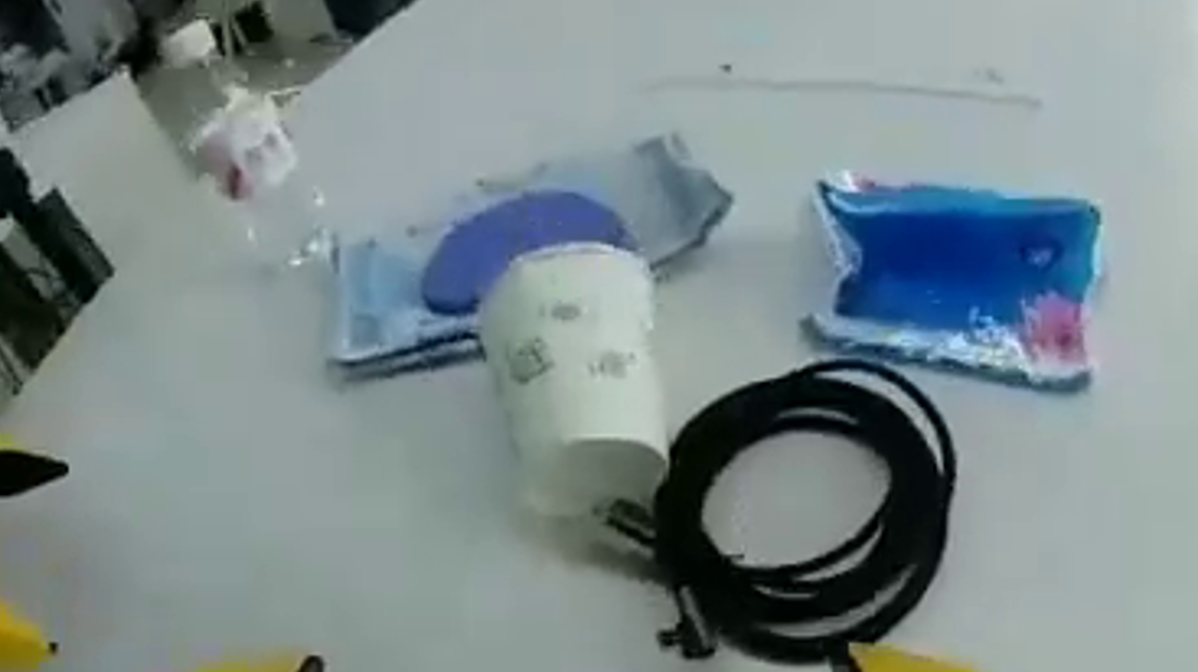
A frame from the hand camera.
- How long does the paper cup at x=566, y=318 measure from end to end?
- approx. 9.8 cm
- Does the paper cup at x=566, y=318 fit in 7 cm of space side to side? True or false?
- true
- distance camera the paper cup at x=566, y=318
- approx. 23.8 cm
